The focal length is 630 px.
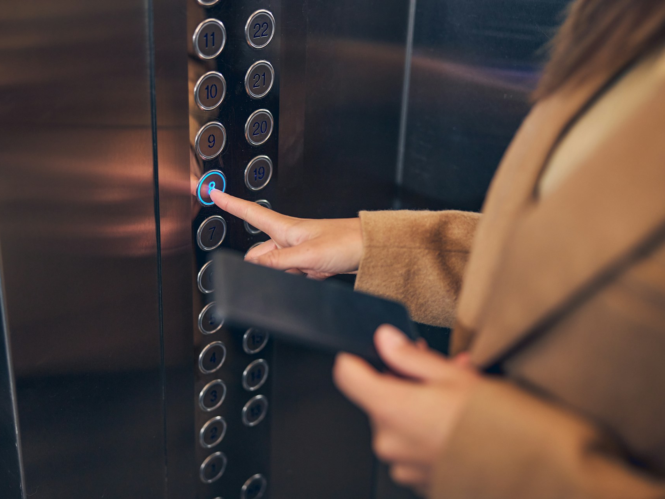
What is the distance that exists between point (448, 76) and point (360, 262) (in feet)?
1.32

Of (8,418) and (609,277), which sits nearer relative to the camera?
(609,277)

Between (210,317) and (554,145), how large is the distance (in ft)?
1.67

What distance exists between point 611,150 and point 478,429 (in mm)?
212

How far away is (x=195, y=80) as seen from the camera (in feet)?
2.33

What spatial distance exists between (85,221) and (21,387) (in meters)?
0.18

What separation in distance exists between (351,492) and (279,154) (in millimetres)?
699

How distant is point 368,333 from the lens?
54 cm

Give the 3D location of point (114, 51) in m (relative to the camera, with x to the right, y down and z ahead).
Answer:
(-0.22, -0.20, 0.63)

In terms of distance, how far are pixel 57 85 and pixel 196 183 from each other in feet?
0.66

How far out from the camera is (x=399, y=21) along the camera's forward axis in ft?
3.23

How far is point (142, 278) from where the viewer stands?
29.2 inches

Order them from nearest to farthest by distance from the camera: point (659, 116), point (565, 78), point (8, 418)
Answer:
point (659, 116), point (565, 78), point (8, 418)

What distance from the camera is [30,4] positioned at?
552 mm

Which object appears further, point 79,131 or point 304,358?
point 304,358

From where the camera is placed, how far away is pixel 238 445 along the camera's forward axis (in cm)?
98

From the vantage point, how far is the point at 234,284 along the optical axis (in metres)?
0.48

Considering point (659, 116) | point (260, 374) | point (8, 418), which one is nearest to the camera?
point (659, 116)

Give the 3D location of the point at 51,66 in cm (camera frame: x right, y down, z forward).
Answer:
(-26, -17, 58)

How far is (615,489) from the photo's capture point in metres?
0.40

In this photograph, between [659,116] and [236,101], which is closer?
[659,116]

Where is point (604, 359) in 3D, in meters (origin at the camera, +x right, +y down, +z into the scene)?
(0.19, 0.08, 0.43)

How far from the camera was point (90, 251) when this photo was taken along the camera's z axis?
672 millimetres
